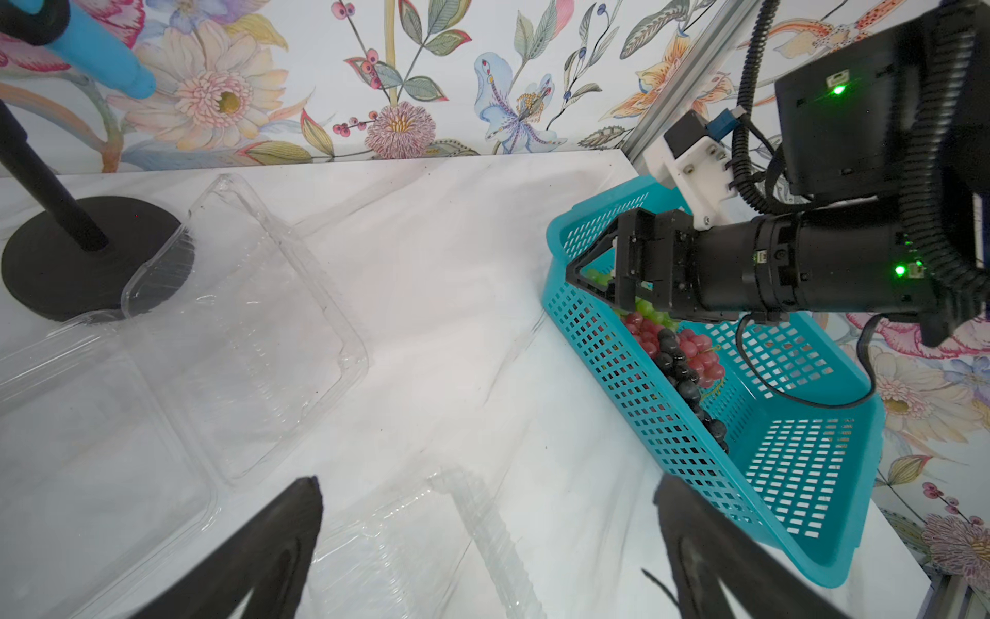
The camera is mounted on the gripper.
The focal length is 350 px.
[INFO] sideways offset of the box near (407, 547) from fingertips: Left 64 mm.
[INFO] the box near (407, 547) vertical alignment error from the gripper axis, hand camera: Down 190 mm.
[INFO] jaw tips to the box near (407, 547) forward along the gripper's pointing direction: 96 mm.
